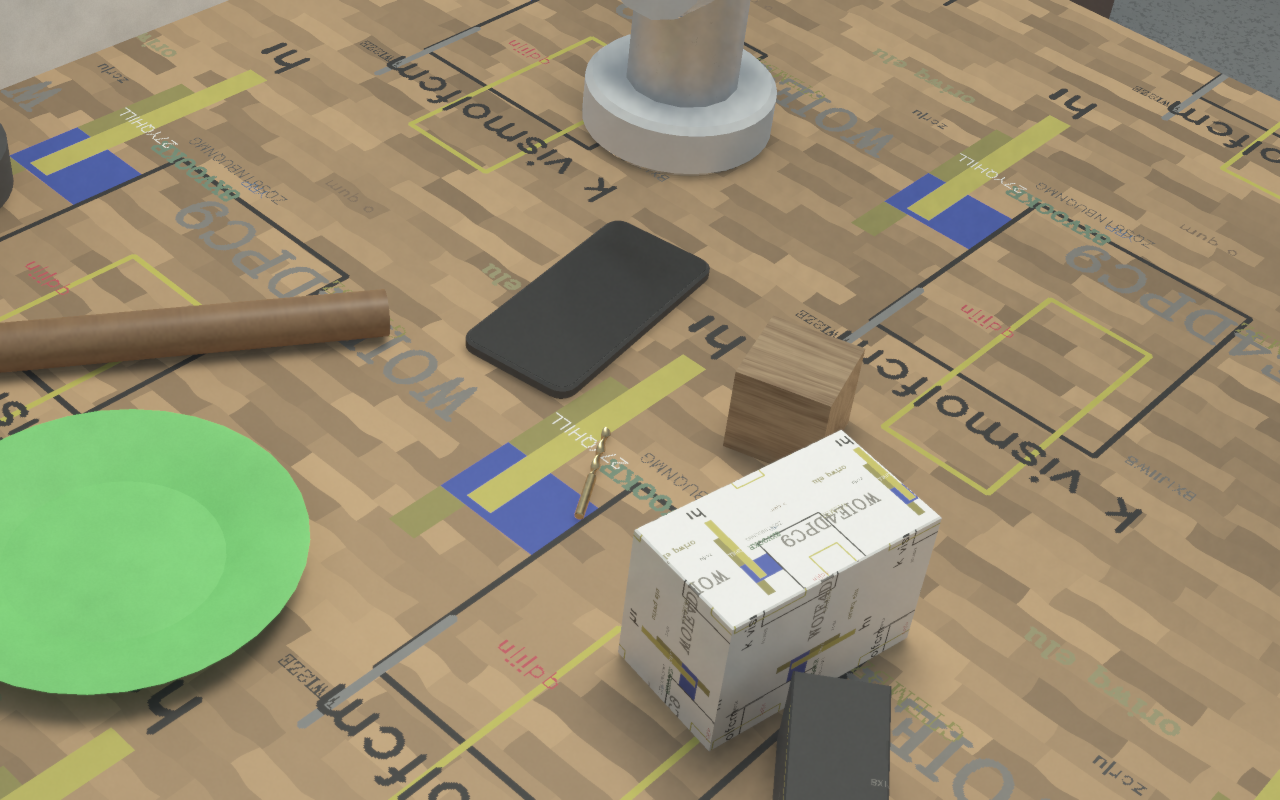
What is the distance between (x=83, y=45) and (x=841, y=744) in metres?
0.687

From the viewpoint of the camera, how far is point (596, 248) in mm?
1036

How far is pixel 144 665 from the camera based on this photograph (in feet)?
2.563

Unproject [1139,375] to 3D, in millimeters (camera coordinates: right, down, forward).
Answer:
(275, -13, 1011)

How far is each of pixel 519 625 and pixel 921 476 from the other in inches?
9.06

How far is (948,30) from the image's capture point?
127.3 centimetres

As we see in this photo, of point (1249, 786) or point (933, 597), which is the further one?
point (933, 597)

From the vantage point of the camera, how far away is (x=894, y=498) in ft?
2.633

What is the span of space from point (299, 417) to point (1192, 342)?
1.635ft

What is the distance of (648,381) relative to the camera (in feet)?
3.177

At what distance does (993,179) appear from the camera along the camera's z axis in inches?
44.92

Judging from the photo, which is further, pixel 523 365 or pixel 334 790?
pixel 523 365

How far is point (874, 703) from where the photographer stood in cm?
75.9

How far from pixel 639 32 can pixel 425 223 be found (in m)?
0.174

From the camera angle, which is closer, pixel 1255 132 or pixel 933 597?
pixel 933 597

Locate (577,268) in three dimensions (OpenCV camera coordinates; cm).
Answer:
(-3.5, -7.3, 102.1)

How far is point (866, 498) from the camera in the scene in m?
0.801
